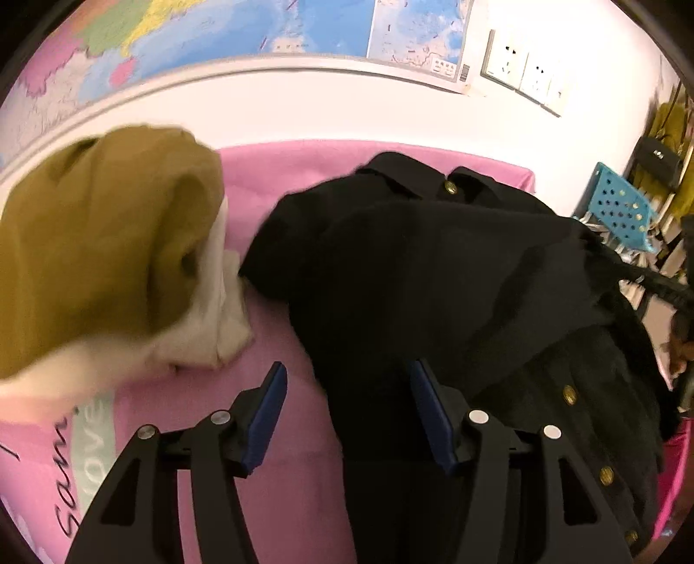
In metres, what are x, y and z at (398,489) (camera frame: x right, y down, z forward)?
(0.023, 0.085, 0.094)

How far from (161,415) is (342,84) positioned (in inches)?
14.07

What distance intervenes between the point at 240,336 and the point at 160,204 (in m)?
0.083

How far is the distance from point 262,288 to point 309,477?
110 mm

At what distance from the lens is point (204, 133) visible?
0.758 feet

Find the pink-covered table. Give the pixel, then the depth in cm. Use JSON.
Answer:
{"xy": [277, 321], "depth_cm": 16.1}

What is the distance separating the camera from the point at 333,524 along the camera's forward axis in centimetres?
9.5

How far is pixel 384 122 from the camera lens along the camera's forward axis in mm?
296

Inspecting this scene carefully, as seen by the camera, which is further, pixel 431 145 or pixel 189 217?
pixel 431 145

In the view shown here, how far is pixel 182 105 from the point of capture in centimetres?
19.4

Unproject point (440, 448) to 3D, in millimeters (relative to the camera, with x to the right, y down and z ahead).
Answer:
(29, 46, 68)

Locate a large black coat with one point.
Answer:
(433, 269)

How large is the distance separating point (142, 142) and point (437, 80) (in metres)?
0.354

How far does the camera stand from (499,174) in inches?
15.41

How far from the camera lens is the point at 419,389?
0.100 meters

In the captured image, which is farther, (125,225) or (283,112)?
(283,112)

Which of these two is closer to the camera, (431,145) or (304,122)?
(304,122)

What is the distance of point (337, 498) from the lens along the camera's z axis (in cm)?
10.4

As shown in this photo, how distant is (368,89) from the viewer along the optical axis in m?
0.254
